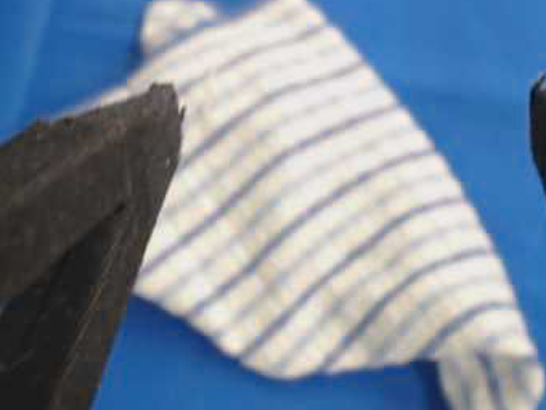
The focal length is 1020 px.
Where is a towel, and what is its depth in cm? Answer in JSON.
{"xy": [320, 243], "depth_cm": 44.7}
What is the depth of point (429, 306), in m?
0.43
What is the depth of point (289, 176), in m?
0.46
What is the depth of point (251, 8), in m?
0.52
